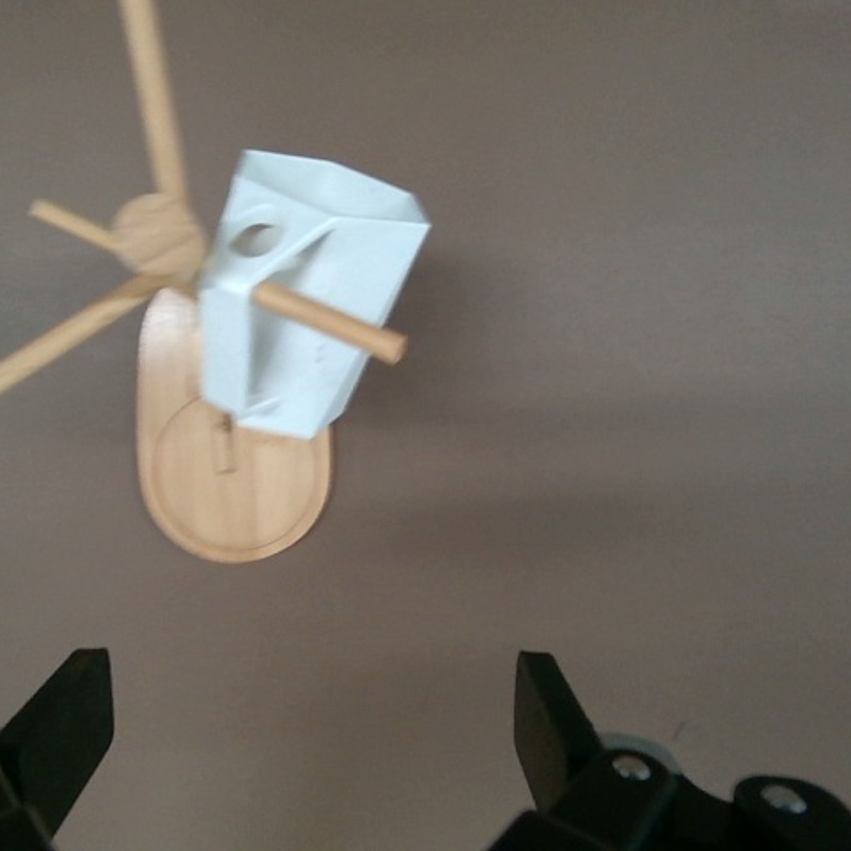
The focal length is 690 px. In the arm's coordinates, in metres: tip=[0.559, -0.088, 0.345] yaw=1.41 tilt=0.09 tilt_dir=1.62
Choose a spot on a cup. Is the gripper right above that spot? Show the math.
Cup: at (330, 275)
Spot straight below the gripper: (300, 486)
Offset right in the image ~ 0.011 m
Offset up in the image ~ 0.112 m
Image right, in the arm's axes = (cos(yaw), sin(yaw)) = (cos(1.41), sin(1.41)) = (0.160, 0.987)
Image up, in the arm's axes = (-sin(yaw), cos(yaw)) = (-0.987, 0.160)
Move = offset right * image right + offset up * image up = 0.011 * (0.160, 0.987) + 0.112 * (-0.987, 0.160) = (-0.109, 0.029) m
Goal = tip + move = (0.559, -0.088) + (-0.109, 0.029) = (0.450, -0.059) m
Distance to move = sqrt((-0.109)**2 + 0.029**2) = 0.113 m
Lined up (within 0.02 m)? 0.113 >= 0.02, so no
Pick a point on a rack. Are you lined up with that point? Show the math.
Rack: at (229, 468)
Spot straight below the gripper: (300, 486)
Offset right in the image ~ -0.051 m
Offset up in the image ~ 0.015 m
Image right, in the arm's axes = (cos(yaw), sin(yaw)) = (cos(1.41), sin(1.41)) = (0.160, 0.987)
Image up, in the arm's axes = (-sin(yaw), cos(yaw)) = (-0.987, 0.160)
Move = offset right * image right + offset up * image up = -0.051 * (0.160, 0.987) + 0.015 * (-0.987, 0.160) = (-0.023, -0.048) m
Goal = tip + move = (0.559, -0.088) + (-0.023, -0.048) = (0.536, -0.136) m
Distance to move = sqrt((-0.023)**2 + (-0.048)**2) = 0.053 m
Lined up (within 0.02 m)? 0.053 >= 0.02, so no
